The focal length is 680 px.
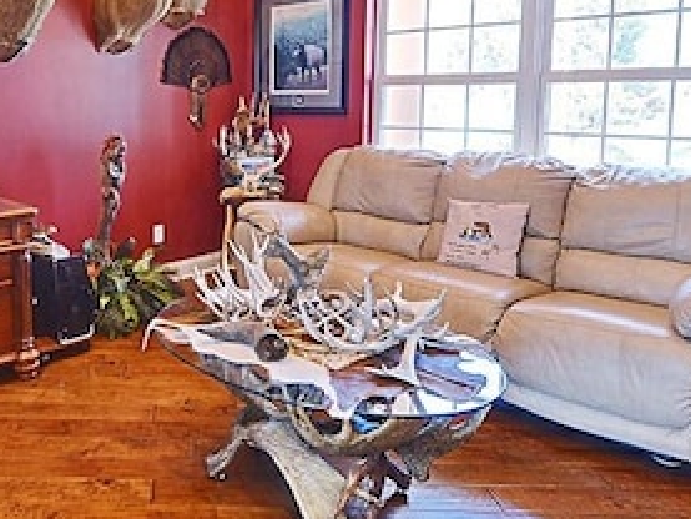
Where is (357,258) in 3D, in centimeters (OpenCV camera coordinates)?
(3, -2, 363)

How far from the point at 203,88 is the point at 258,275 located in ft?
8.01

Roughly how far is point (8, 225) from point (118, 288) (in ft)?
3.13

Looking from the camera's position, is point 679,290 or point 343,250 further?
point 343,250

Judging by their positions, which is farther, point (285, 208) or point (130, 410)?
point (285, 208)

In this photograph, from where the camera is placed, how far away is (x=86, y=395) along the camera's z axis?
2.93 m

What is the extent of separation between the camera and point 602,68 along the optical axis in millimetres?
3800

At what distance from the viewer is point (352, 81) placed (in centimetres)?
447

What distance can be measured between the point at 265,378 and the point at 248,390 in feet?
0.34

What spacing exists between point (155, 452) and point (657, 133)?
287 cm

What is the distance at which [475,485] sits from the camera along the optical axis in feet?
8.56

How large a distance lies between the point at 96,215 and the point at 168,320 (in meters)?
1.79

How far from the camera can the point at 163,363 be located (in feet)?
11.0

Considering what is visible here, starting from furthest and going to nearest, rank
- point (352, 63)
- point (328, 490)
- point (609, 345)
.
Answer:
point (352, 63) → point (609, 345) → point (328, 490)

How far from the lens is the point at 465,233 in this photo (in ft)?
11.7

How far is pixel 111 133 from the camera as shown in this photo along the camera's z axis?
392 cm

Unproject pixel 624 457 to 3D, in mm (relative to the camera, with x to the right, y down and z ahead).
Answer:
(949, 679, 2896)

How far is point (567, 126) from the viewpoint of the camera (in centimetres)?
398

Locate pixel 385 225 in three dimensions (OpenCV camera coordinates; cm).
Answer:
(19, -20, 390)

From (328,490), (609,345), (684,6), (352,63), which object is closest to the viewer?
(328,490)

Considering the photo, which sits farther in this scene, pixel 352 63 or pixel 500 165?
pixel 352 63

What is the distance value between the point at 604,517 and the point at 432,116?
8.34 ft

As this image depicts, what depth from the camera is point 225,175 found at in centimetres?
449
